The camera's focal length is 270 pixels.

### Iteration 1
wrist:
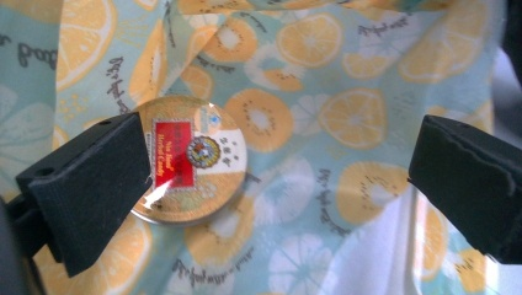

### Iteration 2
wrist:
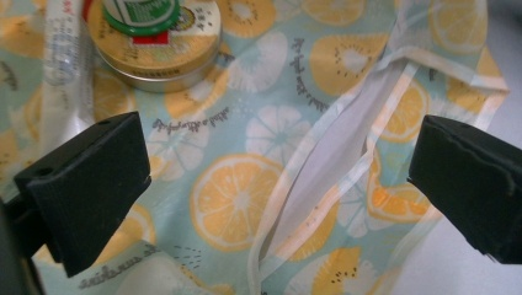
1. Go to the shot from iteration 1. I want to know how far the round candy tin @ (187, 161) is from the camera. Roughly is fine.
It's roughly 5 inches from the lens.
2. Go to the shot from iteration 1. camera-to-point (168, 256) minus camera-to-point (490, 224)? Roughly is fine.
Something like 3 inches.
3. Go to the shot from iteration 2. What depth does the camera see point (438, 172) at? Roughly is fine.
It's 3 inches away.
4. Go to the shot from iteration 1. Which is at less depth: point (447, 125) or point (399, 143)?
Point (447, 125) is nearer.
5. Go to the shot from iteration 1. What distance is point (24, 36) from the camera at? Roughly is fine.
That's 7 inches.
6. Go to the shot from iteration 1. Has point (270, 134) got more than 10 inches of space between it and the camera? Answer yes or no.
no
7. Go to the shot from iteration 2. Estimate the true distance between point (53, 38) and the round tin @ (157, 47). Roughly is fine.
2 inches
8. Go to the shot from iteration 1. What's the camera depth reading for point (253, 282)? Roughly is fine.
Roughly 5 inches.
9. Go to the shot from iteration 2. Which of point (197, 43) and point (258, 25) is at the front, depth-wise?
The closer one is point (197, 43).
